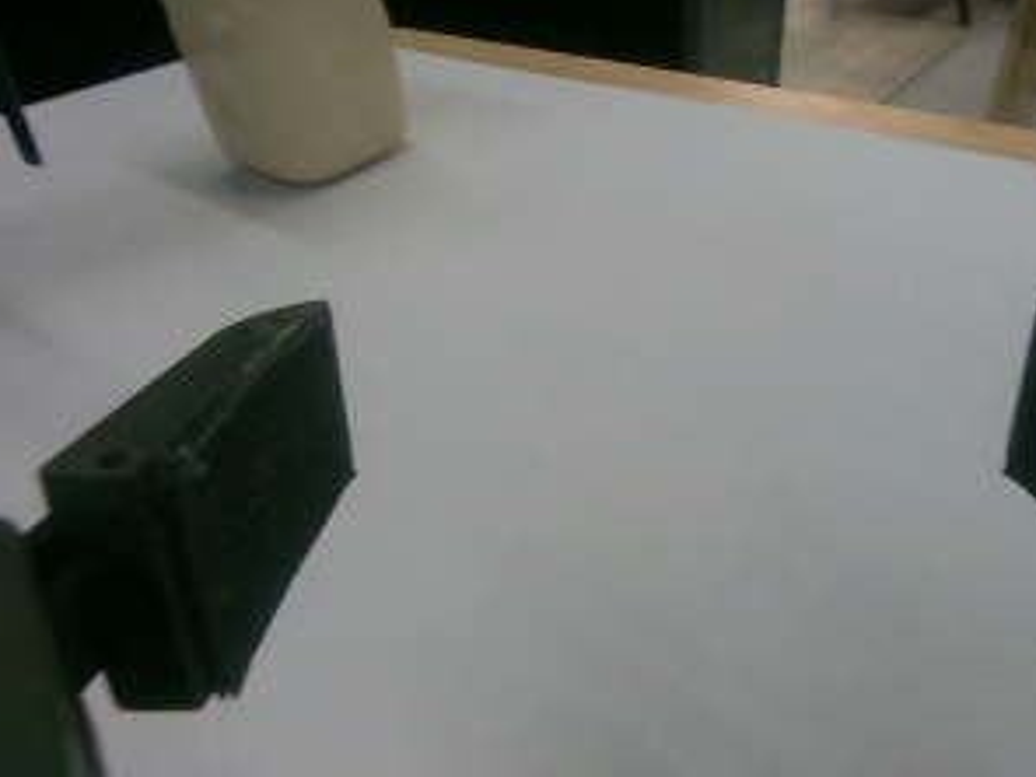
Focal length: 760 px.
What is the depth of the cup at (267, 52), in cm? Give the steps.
Real size ≈ 9.5 cm
Opposite edges: (191, 70), (389, 26)
Size in pixels = √((389 - 191)² + (70 - 26)²) = 203 px
Depth = focal length × real size / size in pixels = 760 × 9.5 / 203 = 35.6 cm
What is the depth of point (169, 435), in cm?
6.4
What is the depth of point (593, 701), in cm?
16.6
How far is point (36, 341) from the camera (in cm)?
28.7
